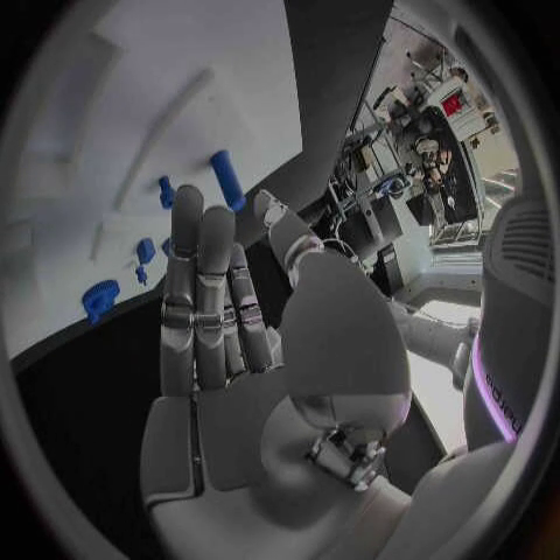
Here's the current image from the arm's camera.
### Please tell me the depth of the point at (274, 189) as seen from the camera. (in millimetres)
Looks like 275 millimetres.

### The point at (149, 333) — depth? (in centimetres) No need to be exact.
About 57 centimetres from the camera.

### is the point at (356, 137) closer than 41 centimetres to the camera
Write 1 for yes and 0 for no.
0

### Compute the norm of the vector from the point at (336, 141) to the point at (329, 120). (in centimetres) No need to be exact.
Estimated: 7 centimetres.

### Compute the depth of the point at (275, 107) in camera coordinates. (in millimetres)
It's roughly 102 millimetres from the lens.

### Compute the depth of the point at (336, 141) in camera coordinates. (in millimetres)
Roughly 216 millimetres from the viewpoint.

